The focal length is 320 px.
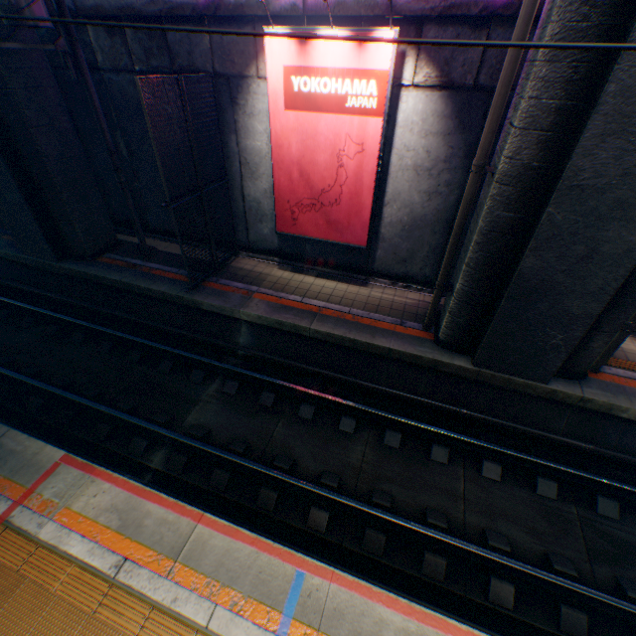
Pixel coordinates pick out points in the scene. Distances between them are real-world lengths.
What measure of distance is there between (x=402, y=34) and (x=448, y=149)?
238 centimetres

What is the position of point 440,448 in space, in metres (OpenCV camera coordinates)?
(2.60, 2.76, 6.73)

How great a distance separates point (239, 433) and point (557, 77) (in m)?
8.14

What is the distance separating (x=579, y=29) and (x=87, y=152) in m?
12.9

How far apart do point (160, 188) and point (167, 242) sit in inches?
72.8

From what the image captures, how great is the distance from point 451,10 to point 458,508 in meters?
9.13

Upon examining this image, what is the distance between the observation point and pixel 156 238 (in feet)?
38.1

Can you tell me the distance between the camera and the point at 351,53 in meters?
6.20

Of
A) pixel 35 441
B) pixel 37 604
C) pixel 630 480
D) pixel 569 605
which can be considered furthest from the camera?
pixel 630 480

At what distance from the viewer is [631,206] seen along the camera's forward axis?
4.55 meters

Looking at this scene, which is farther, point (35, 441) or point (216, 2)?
point (216, 2)

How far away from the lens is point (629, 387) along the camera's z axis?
22.2 ft

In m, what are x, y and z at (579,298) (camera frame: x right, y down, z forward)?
(4.55, -0.34, 5.52)

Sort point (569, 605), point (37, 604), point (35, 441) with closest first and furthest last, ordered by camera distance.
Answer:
point (37, 604)
point (569, 605)
point (35, 441)

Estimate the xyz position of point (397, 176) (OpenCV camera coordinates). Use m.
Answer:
(1.97, -3.49, 7.84)

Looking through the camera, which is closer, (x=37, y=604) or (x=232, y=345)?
(x=37, y=604)

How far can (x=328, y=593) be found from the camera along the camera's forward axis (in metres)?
4.02

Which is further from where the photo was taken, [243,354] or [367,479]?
[243,354]

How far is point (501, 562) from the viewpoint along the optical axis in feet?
16.9

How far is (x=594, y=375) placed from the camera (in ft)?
23.0

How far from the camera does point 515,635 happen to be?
4.79m

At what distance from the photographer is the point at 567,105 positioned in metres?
4.43

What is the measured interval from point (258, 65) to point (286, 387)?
7602 millimetres
